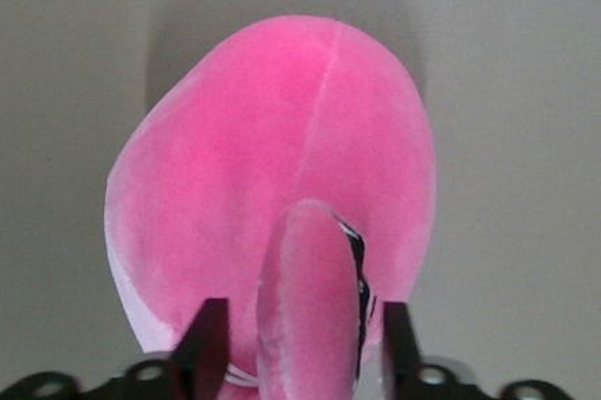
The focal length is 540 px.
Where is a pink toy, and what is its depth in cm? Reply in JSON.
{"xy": [271, 188], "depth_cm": 17.7}
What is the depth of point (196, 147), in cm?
18.3
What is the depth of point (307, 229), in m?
0.151
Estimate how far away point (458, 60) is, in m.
0.286
